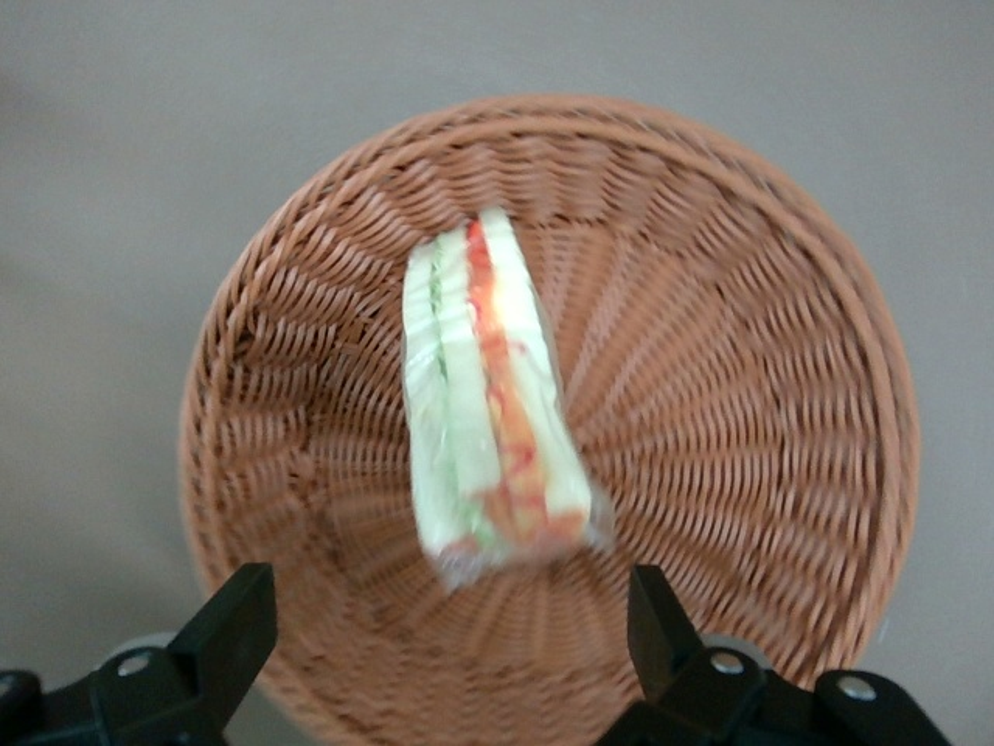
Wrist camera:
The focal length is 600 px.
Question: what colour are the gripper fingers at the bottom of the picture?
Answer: black

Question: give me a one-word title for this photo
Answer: lunch

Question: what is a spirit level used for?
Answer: it's used to check whether a surface is perfectly horizontal or vertical.

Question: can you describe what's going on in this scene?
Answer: a wrapped sandwich is lying in a round woven basket on a plain grey surface. two gripper fingers reach in from the bottom corners of the view, one on each side.

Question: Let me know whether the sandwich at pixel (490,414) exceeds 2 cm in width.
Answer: yes

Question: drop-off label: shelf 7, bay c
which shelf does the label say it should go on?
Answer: it should go on shelf 7.

